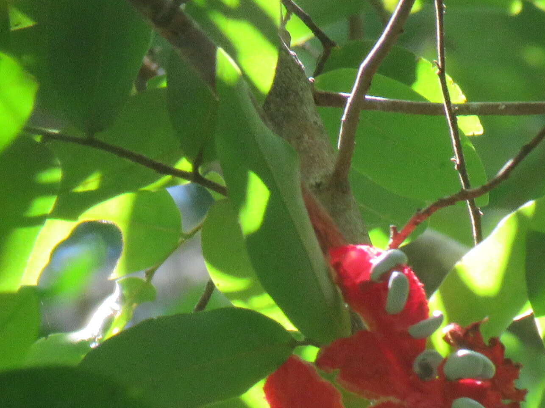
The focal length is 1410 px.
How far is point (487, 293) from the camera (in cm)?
34.4
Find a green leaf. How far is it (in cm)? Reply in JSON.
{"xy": [274, 212], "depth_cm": 30.9}
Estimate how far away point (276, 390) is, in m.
0.326
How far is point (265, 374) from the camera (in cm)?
32.7
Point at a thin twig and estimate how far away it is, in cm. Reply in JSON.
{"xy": [129, 155], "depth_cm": 37.8}
